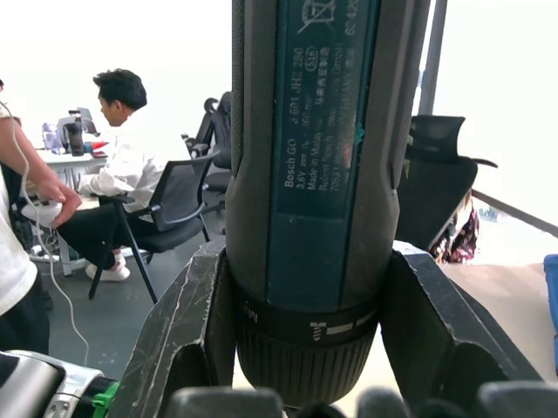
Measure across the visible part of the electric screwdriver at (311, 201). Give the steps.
Real size ≈ 3.5 cm
Opposite edges: (226, 198), (397, 205)
Size in the image = √((397 − 226)² + (205 − 198)²) = 171 px
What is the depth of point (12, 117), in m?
0.75
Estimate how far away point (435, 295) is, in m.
0.06
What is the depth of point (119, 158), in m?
1.43
